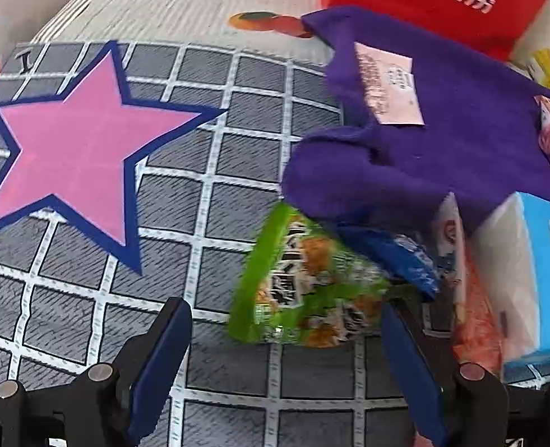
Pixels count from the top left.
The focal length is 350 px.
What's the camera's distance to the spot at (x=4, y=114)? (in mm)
189 millimeters.
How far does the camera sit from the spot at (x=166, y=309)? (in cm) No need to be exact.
10 centimeters.
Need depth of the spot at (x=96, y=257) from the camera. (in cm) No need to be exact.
16 centimeters.
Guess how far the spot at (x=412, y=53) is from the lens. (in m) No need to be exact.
0.28 meters.
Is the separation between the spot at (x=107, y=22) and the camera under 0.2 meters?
No.
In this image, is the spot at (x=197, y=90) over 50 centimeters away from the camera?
No.
